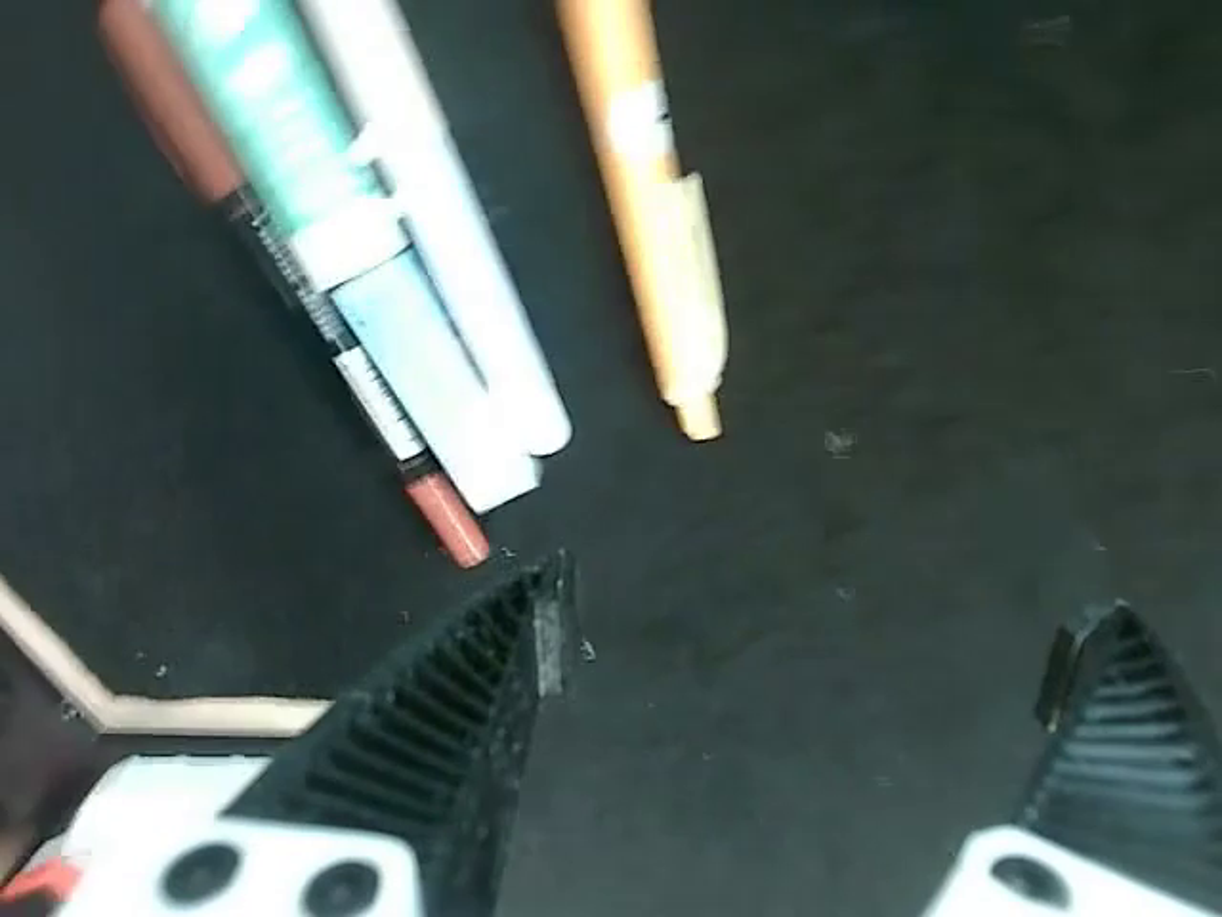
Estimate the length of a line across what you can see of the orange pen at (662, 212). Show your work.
Real size ≈ 2.2 cm
Edge pixels: (614, 225), (705, 201)
Size in the image = √((705 - 614)² + (225 - 201)²) = 94 px
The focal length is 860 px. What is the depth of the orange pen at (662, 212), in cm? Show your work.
Distance from the camera = focal length × real size / size in the image = 860 × 2.2 / 94 = 20.1 cm
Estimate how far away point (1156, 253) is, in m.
0.210
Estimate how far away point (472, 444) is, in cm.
21.2
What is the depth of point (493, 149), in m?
0.200
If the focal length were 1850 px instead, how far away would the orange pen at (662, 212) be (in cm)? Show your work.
Distance from the camera = focal length × real size / size in the image = 1850 × 2.2 / 94 = 43.3 cm
